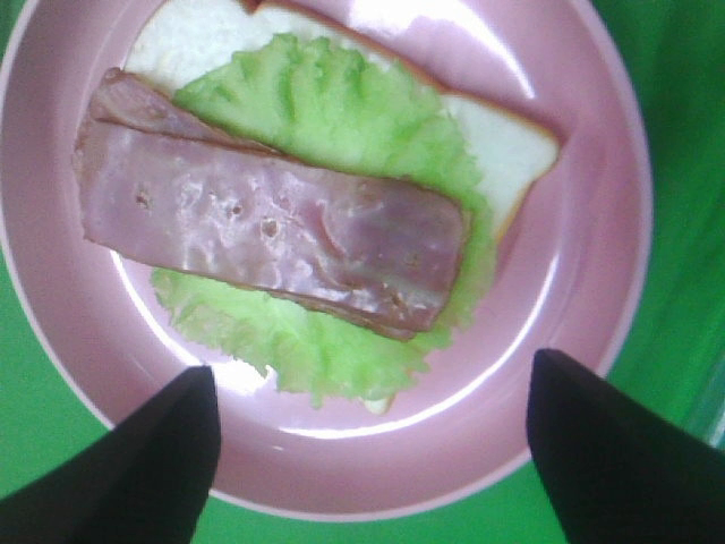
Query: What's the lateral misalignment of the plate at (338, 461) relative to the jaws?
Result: Left: 8 mm.
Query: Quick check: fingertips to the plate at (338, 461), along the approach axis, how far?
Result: 71 mm.
